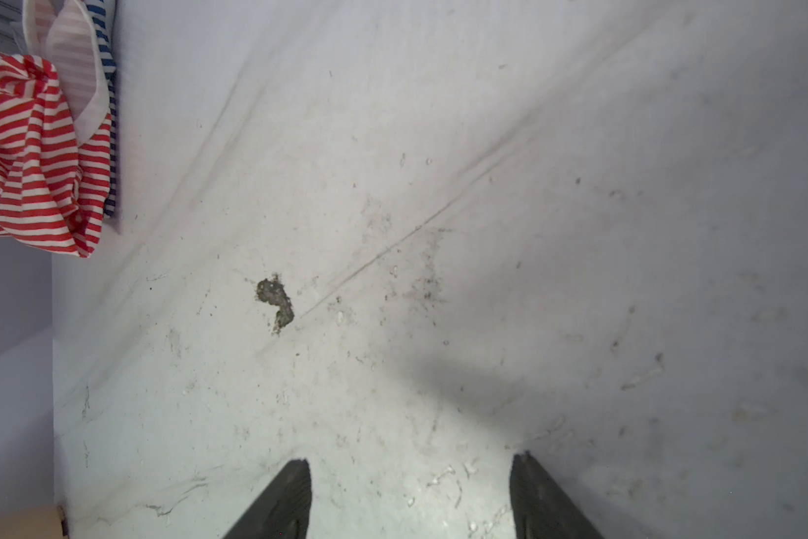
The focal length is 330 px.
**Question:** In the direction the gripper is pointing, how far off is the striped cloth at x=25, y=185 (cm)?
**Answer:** 18.8 cm.

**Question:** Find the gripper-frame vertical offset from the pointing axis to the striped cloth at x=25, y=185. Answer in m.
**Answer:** Up by 0.042 m.

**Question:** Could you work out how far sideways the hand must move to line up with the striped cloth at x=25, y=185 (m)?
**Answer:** Left by 0.288 m.

